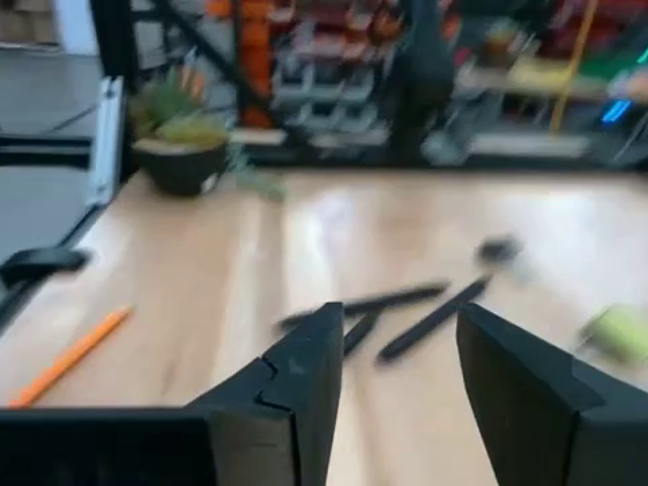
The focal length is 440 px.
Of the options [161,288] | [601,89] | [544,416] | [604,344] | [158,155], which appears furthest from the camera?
[601,89]

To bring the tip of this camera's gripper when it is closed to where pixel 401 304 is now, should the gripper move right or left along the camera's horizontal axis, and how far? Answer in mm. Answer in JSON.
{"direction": "right", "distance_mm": 42}

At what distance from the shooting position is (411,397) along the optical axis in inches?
10.19

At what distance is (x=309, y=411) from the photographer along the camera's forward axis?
6.7cm

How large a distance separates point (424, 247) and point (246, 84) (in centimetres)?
29.9

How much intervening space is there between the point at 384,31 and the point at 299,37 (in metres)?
0.43

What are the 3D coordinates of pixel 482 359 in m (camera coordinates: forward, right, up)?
(0.086, 0.032, -0.024)

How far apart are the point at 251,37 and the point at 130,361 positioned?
2.32m

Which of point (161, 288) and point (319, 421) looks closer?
point (319, 421)

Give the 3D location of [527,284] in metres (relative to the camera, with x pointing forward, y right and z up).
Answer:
(0.370, 0.179, -0.036)

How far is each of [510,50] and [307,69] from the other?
125.1cm

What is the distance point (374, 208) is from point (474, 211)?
4.71 inches

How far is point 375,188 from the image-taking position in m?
0.55

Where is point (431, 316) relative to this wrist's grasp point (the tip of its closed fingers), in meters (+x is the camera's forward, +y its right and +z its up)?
(0.211, 0.061, -0.035)

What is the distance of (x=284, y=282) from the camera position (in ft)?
1.19

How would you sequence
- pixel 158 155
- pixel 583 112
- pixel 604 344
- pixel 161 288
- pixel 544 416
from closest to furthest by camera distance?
pixel 544 416
pixel 604 344
pixel 161 288
pixel 158 155
pixel 583 112

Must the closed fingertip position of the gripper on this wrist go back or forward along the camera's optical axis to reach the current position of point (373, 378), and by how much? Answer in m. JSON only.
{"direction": "forward", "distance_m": 0.163}

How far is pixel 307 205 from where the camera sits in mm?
496

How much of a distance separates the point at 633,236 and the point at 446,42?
322 mm

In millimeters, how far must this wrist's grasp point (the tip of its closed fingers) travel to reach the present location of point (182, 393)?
193

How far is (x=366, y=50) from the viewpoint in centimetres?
207.1

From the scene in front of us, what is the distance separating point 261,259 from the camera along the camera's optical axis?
1.280ft

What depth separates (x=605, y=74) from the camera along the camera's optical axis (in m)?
2.16

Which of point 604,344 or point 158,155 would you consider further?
point 158,155

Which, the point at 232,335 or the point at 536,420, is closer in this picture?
the point at 536,420

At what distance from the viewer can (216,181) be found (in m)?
0.51

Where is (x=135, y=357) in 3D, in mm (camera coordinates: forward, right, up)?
(283, -118, -72)
